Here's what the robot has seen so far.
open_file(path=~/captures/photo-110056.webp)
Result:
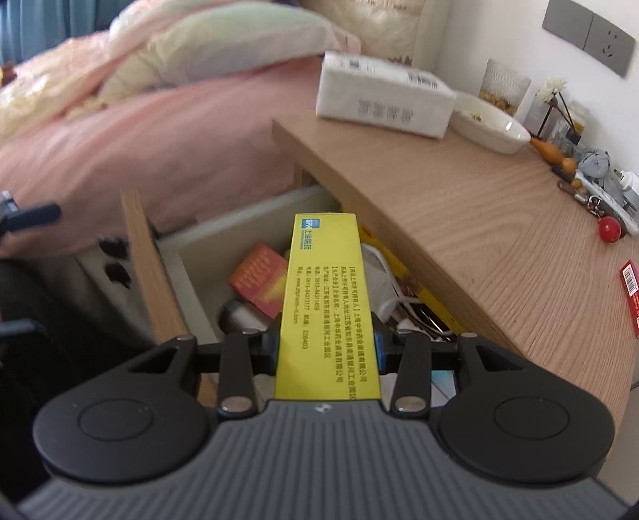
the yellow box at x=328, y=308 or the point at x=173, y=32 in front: the yellow box at x=328, y=308
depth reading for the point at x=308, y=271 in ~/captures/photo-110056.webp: 5.3 in
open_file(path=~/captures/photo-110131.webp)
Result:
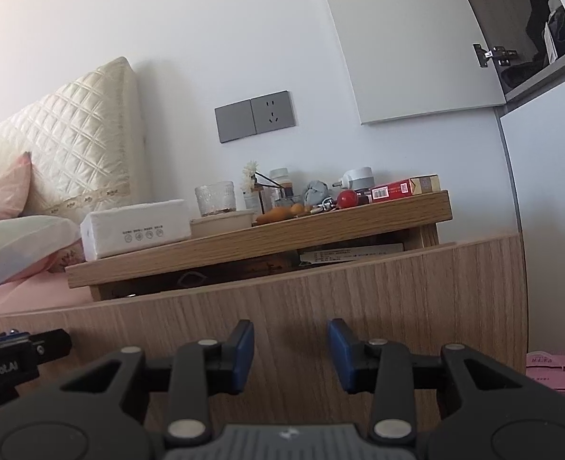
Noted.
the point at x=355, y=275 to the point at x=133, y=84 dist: 32.1 in
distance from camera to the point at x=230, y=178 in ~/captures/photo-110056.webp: 14.4 in
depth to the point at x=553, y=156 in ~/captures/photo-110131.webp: 18.9 in
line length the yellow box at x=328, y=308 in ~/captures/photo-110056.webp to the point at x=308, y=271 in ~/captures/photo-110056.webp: 0.9 in
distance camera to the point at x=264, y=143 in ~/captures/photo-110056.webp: 14.6 in
